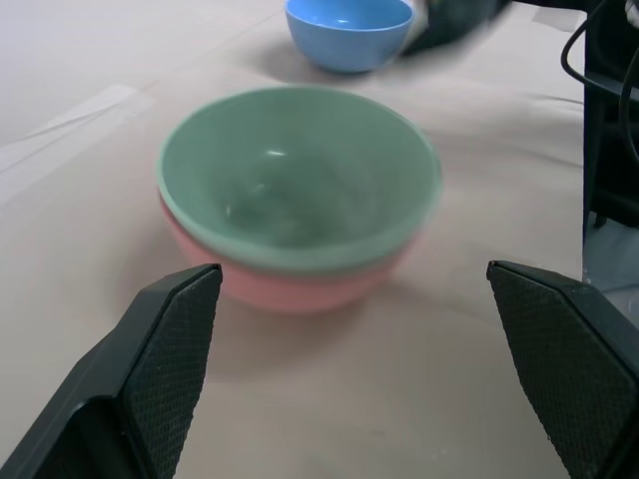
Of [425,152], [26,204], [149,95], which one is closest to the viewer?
[425,152]

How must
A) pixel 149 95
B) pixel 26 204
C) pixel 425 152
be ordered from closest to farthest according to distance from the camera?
pixel 425 152
pixel 26 204
pixel 149 95

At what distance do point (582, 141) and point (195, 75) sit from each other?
1.230ft

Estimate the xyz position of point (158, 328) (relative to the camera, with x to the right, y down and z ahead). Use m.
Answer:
(-0.027, 0.015, 0.066)

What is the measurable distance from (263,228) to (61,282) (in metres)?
0.118

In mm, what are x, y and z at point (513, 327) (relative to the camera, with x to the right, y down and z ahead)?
(45, 20, 90)

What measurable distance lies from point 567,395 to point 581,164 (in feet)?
1.049

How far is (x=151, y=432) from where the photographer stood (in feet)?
0.203

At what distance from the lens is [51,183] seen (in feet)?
0.930

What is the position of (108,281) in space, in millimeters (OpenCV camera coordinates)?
(-119, 23, 221)

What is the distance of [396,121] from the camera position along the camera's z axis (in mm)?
219

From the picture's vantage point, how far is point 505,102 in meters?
0.387

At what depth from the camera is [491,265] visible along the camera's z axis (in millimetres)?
100

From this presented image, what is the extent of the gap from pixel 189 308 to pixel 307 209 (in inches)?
6.88

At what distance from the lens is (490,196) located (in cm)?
29.0

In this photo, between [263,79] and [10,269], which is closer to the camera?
[10,269]

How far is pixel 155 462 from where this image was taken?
0.206 ft

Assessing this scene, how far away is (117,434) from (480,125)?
0.372 metres

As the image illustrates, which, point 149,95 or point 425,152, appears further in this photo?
point 149,95

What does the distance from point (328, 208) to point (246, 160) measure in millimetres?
59

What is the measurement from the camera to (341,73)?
1.331 feet

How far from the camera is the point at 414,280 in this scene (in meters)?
0.227
